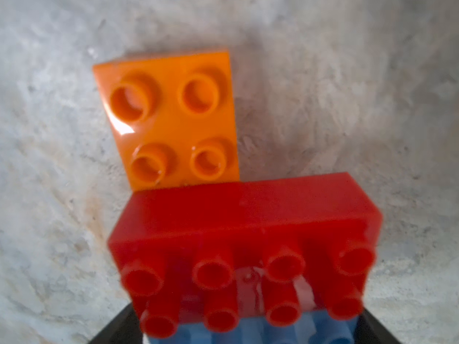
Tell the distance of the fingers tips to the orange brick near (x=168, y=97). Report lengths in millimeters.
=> 78 mm.
